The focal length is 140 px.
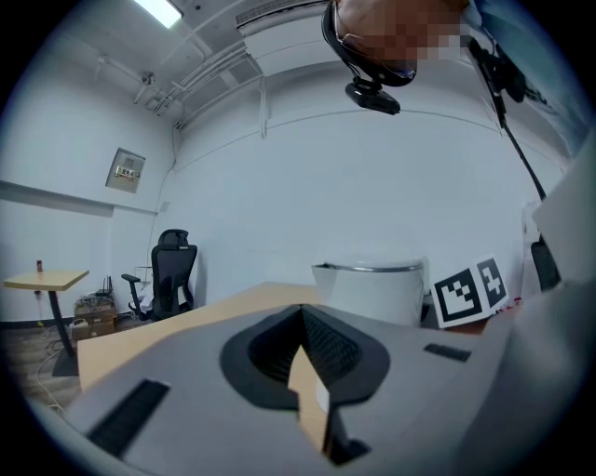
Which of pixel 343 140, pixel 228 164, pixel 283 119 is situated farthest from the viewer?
pixel 228 164

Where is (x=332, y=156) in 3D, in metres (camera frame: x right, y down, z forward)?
(0.229, -0.556, 0.872)

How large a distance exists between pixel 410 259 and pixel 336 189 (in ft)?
2.065

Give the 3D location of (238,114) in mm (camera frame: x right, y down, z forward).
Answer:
(-667, -1358, 1184)

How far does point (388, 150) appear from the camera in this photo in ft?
2.501

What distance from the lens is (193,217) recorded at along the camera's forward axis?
1253mm

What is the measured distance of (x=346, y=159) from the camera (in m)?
0.843

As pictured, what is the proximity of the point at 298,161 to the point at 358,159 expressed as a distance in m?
0.414

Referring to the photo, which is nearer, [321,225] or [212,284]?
[321,225]

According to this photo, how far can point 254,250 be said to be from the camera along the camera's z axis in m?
1.003

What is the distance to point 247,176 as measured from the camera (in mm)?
1067

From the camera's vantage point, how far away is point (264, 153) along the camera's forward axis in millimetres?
1033

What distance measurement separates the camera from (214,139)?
1.260 meters

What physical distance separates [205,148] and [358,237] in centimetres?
185.2

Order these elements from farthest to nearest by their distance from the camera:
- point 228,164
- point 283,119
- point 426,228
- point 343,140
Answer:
point 228,164, point 283,119, point 343,140, point 426,228

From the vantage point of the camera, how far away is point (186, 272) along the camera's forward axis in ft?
3.407

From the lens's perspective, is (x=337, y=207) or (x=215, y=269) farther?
(x=215, y=269)

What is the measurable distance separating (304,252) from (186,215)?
1.370 meters

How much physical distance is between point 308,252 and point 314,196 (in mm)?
365

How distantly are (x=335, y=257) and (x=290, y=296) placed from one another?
0.361m

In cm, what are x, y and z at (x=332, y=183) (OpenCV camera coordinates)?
(21.6, -35.1, 86.4)

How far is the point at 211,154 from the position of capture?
1244 millimetres

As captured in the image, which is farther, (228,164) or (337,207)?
(228,164)
